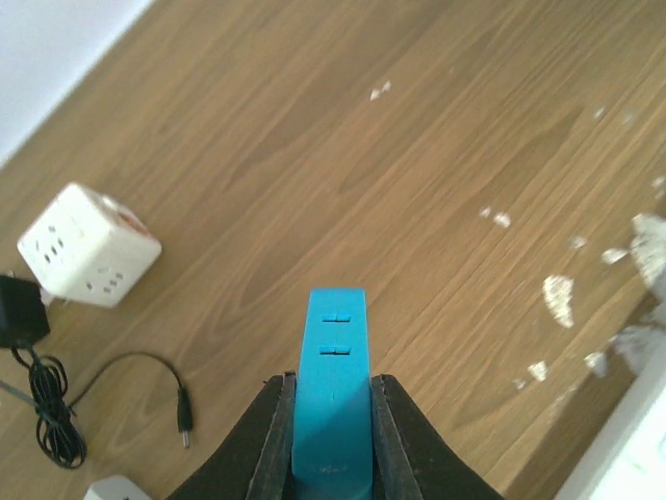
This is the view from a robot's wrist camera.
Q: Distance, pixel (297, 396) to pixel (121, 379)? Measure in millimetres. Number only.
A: 240
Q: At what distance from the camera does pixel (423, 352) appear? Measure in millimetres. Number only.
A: 227
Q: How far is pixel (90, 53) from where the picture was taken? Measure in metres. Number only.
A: 0.389
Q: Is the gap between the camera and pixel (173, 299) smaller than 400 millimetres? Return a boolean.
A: true
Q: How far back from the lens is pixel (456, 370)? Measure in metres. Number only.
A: 0.219
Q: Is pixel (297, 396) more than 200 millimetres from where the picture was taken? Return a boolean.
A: false
